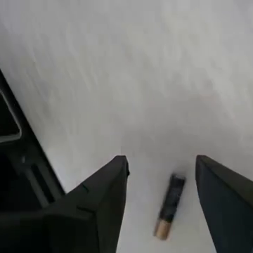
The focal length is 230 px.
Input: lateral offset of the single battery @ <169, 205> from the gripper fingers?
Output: 0.3 in right
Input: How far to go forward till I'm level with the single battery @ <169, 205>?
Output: 1.1 in
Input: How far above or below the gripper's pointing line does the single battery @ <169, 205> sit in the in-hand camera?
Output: 1.8 in down
